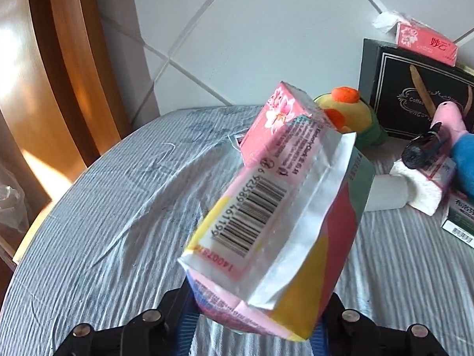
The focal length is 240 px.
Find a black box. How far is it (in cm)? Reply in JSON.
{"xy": [385, 86], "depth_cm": 34.1}
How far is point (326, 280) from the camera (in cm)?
7.3
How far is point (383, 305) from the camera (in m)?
0.199
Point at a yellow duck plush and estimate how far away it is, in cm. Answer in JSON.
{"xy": [363, 123], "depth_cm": 31.1}
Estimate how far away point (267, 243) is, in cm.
7.4
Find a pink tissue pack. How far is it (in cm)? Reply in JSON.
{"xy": [263, 262], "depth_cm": 7.2}
